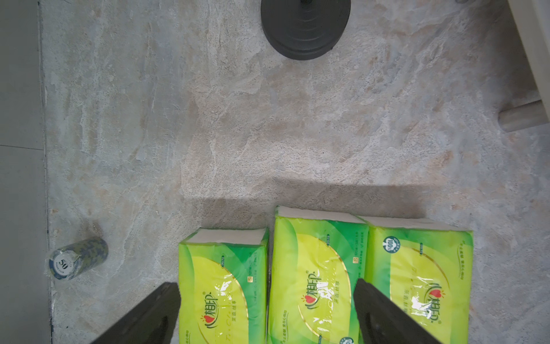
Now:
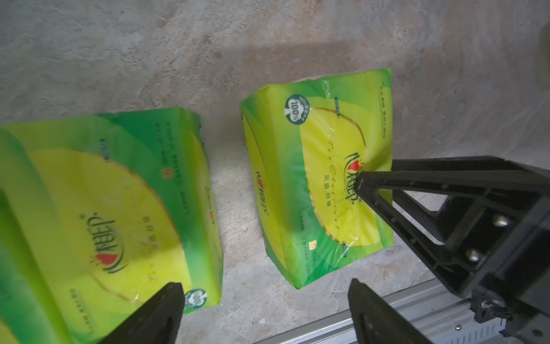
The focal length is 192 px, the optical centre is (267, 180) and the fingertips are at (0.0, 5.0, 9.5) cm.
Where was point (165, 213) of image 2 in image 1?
[349, 283]
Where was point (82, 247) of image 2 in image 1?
[300, 288]
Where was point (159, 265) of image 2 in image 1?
[334, 312]
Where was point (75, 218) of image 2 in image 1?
[303, 271]
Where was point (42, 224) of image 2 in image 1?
[286, 270]
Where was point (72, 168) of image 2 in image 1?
[311, 245]
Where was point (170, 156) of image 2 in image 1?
[359, 251]
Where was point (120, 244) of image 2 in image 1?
[319, 293]
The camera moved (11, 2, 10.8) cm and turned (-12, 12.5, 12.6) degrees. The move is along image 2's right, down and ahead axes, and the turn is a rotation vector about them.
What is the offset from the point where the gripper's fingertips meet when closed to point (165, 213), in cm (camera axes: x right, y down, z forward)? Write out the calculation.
Match in image 1: (349, 283)
Lens distortion: small
With the camera's turn undone = (349, 283) rotated by (12, -12.5, -12.6) degrees = (312, 218)
Disparity in x = 312 - 165 = 147 px
Pixels from centre = 312 - 267 = 45 px
Depth = (focal length * move right - pixels from centre * move ahead) / disparity = (192 * 11 - 45 * 10.8) / 147 = (2112 - 486) / 147 = 1626 / 147 = 11.1 cm
Right of the camera = (x - centre x) * depth / focal length = (165 - 267) * 11.1 / 192 = -5.9 cm
Down from the camera = (y - centre y) * depth / focal length = (213 - 180) * 11.1 / 192 = 1.9 cm
From the fingertips = (right, down, depth) - fingertips = (-5.9, 1.9, 11.1) - (0.0, 5.0, 9.5) = (-5.9, -3.1, 1.6) cm
Between the fingers? no
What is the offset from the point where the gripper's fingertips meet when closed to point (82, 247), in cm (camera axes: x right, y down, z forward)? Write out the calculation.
Match in image 1: (300, 288)
Lens distortion: small
With the camera's turn undone = (300, 288) rotated by (12, -12.5, -12.6) degrees = (273, 234)
Disparity in x = 273 - 82 = 191 px
Pixels from centre = 273 - 267 = 6 px
Depth = (focal length * move right - pixels from centre * move ahead) / disparity = (192 * 11 - 6 * 10.8) / 191 = (2112 - 64.8) / 191 = 2047.2 / 191 = 10.7 cm
Right of the camera ≈ -10.3 cm
Down from the camera ≈ 3.5 cm
From the fingertips = (right, down, depth) - fingertips = (-10.3, 3.5, 10.7) - (0.0, 5.0, 9.5) = (-10.3, -1.5, 1.2) cm
Between the fingers? no
